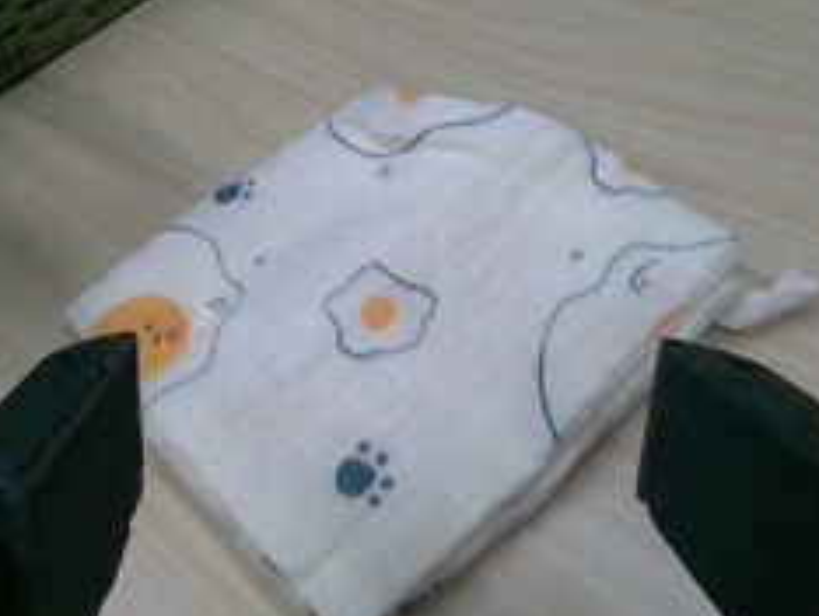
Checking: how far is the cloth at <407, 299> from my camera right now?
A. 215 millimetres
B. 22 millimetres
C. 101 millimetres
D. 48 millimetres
A.
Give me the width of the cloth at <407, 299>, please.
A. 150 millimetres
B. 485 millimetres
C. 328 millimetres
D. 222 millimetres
A.
